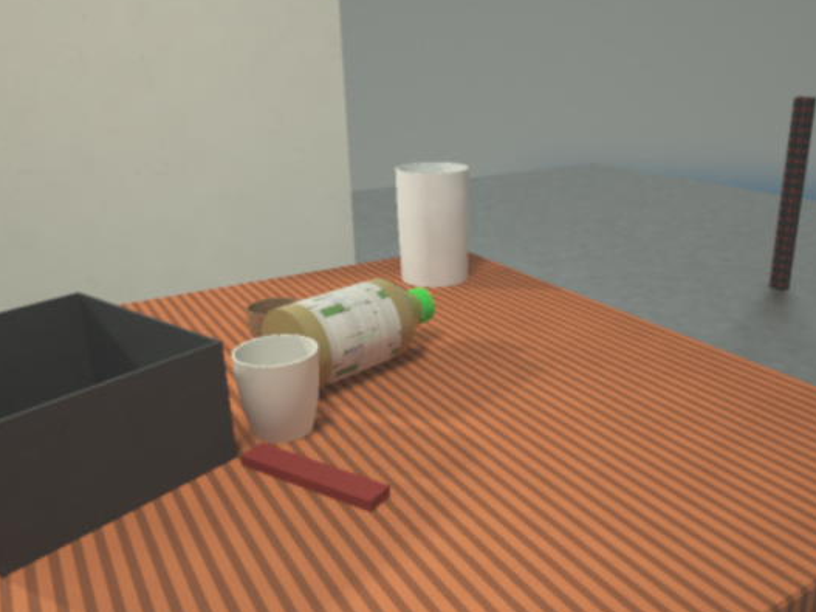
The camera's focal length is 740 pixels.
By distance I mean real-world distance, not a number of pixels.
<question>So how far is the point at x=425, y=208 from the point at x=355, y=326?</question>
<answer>0.249 metres.</answer>
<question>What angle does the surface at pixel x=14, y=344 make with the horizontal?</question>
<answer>90°.</answer>
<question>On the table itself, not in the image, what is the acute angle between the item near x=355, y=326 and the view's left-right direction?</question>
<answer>44°.</answer>
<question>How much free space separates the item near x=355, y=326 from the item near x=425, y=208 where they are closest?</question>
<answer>0.142 metres.</answer>
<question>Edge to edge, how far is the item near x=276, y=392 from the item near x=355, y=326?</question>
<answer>0.011 metres.</answer>
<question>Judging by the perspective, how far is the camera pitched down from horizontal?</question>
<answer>19°.</answer>
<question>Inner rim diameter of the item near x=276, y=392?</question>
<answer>0.051 metres.</answer>
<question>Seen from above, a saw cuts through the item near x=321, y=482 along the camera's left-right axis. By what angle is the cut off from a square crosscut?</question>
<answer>55°.</answer>
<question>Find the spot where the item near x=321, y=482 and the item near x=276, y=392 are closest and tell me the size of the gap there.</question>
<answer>0.010 metres.</answer>
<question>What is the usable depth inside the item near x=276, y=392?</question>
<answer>0.055 metres.</answer>
